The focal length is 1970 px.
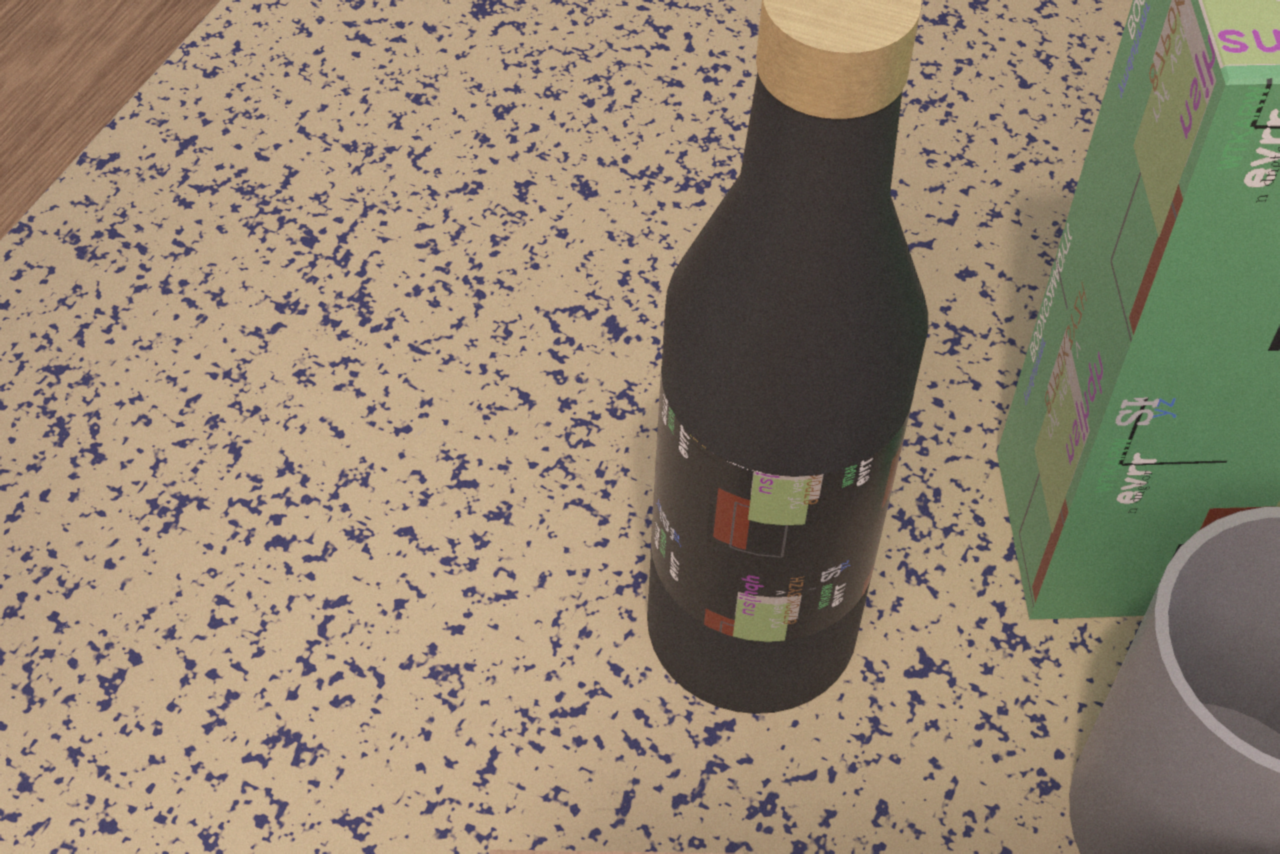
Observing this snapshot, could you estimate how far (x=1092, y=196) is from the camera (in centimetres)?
48.5

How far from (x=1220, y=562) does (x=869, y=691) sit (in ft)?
0.36

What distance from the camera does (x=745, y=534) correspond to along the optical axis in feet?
1.54

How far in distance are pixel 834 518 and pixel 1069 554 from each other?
0.10 metres

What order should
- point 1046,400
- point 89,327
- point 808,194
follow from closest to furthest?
point 808,194 < point 1046,400 < point 89,327

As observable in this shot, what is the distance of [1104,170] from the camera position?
1.557 ft

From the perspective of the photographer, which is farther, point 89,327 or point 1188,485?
point 89,327

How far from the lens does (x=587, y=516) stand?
0.58 m

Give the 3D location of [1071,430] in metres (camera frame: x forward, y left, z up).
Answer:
(0.510, -0.112, -0.001)

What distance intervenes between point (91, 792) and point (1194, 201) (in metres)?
0.32

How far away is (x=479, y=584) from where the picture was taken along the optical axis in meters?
0.56

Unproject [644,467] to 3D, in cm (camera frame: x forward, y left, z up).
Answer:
(58.8, -0.1, -1.2)

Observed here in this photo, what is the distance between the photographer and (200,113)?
0.67 meters

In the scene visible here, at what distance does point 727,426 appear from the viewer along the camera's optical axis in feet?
1.44

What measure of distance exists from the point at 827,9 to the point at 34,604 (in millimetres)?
306

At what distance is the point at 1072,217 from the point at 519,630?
0.621 ft

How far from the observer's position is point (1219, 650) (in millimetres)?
518

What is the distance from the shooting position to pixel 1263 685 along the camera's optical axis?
526mm

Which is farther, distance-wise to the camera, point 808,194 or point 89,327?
point 89,327

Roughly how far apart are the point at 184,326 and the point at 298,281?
39mm

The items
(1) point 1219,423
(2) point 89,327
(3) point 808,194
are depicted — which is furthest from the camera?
(2) point 89,327

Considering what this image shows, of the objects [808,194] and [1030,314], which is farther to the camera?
[1030,314]

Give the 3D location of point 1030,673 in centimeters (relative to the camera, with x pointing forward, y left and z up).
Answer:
(55.0, -10.9, -6.9)
